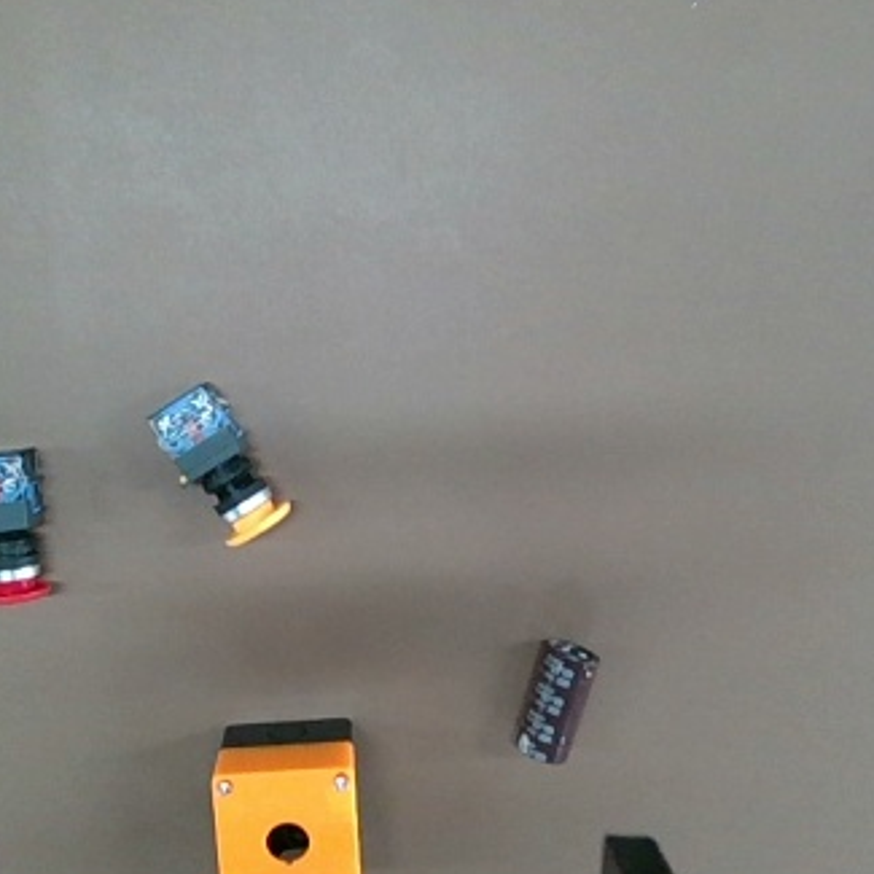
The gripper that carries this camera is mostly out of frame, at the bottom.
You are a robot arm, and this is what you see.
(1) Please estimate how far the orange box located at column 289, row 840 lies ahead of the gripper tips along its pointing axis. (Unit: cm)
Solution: 37.6 cm
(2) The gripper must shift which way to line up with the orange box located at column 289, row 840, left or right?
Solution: left
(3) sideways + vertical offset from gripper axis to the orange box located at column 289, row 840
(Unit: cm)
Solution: 3.2 cm left; 17.7 cm down
